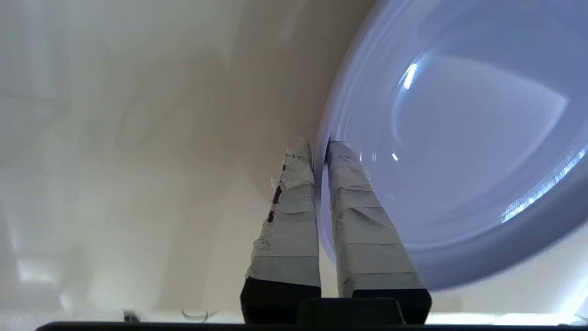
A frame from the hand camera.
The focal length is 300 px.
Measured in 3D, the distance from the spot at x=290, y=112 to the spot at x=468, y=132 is 132 millimetres.
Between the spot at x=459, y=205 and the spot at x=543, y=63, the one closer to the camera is the spot at x=543, y=63.
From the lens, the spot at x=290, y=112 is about 152 millimetres away.
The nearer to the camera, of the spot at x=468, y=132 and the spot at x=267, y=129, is the spot at x=267, y=129.
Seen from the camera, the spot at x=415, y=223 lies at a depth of 247 millimetres.
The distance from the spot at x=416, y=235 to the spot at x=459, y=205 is 42 millimetres.
